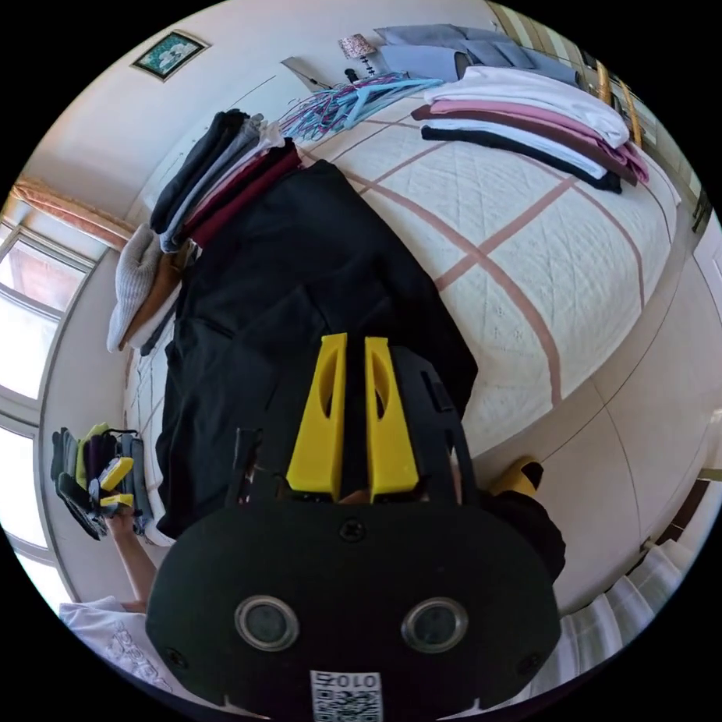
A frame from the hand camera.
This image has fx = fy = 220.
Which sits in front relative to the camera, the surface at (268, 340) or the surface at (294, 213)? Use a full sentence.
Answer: In the depth comparison of the surface at (268, 340) and the surface at (294, 213), the closer one is the surface at (268, 340).
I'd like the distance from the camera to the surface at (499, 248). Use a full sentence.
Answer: The range from the camera to the surface at (499, 248) is 0.159 meters.
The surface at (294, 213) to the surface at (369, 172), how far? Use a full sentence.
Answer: Measured in 3D, the distance from the surface at (294, 213) to the surface at (369, 172) is 0.133 meters.
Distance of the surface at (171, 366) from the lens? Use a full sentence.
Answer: From the look of it, the surface at (171, 366) is 0.345 meters from the camera.
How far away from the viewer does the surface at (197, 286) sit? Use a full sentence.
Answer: Measured from the camera, the surface at (197, 286) is 0.382 meters away.
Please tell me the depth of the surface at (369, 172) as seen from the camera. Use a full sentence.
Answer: Relative to the camera, the surface at (369, 172) sits at a depth of 0.265 meters.
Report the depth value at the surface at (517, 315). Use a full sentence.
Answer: From the lens, the surface at (517, 315) is about 0.148 meters away.
